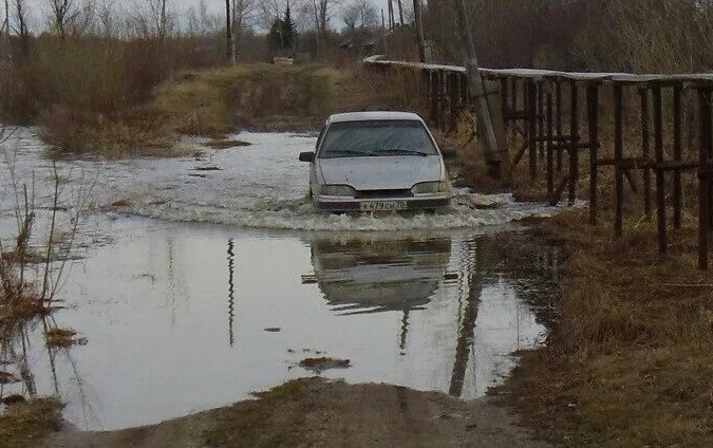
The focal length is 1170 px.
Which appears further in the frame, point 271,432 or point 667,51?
point 667,51

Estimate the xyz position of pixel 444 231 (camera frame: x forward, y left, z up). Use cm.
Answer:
(1406, -105, -9)

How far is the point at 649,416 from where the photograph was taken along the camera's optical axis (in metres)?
6.03

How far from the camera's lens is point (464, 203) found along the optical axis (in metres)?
16.1

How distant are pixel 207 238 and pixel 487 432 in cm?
858

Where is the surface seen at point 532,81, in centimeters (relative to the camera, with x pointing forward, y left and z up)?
(1769, -265, 214)

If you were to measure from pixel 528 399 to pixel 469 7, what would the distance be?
123 ft

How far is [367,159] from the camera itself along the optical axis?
14944mm

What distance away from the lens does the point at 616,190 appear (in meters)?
12.3

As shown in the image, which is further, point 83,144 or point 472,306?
point 83,144

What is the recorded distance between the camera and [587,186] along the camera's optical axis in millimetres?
17729

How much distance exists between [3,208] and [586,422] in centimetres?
1423

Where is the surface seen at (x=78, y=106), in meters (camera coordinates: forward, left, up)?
(35.95, 8.57, 3.63)

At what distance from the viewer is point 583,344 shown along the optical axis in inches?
307

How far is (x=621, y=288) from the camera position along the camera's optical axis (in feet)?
31.0

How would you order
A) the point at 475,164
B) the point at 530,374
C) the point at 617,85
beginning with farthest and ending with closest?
the point at 475,164 → the point at 617,85 → the point at 530,374

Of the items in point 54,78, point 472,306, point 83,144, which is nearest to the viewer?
point 472,306

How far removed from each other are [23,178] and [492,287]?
53.3ft

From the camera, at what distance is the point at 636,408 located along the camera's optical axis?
20.4 ft

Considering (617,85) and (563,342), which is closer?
(563,342)

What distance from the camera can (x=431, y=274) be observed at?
11224mm

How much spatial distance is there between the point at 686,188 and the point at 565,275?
14.1 feet

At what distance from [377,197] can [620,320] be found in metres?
6.48
